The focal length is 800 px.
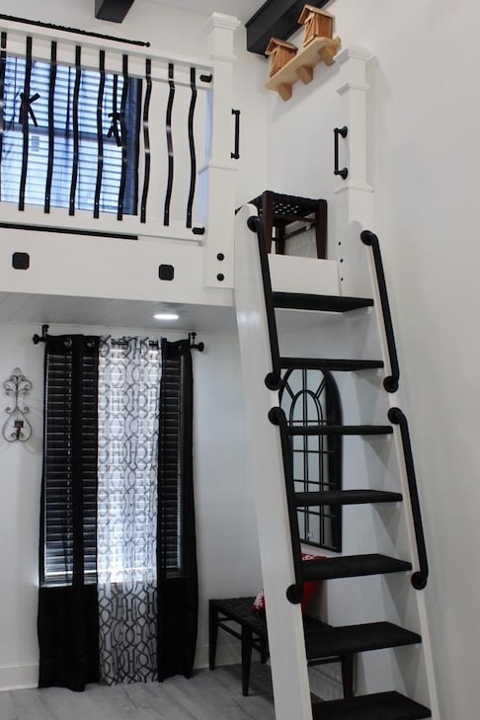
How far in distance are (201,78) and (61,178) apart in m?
1.41

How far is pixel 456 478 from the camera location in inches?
135

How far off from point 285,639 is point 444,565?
0.81 metres

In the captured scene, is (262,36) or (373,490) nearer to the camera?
(373,490)

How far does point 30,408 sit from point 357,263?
219 centimetres

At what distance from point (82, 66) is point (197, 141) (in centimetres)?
178

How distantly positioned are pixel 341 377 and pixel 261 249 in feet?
3.75

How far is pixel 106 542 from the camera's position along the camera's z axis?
4826mm

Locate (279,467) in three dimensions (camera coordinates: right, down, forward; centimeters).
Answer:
(16, 44, 329)

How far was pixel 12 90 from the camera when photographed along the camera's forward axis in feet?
16.7

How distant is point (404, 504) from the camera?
3.42 meters

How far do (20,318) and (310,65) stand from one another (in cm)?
227

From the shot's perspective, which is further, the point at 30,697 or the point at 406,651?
the point at 30,697

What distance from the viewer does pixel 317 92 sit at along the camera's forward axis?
484 cm

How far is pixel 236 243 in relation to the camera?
387 centimetres

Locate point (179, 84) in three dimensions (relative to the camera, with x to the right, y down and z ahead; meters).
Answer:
(-0.30, -1.35, 4.00)

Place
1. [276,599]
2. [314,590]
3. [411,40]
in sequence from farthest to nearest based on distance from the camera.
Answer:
[314,590]
[411,40]
[276,599]

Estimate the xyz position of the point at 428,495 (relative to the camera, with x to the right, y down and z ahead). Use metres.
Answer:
(0.86, 0.62, 3.62)

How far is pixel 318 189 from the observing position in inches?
187

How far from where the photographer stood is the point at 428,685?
3.26 metres

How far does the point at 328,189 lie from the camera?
182 inches

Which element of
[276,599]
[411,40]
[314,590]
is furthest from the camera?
[314,590]
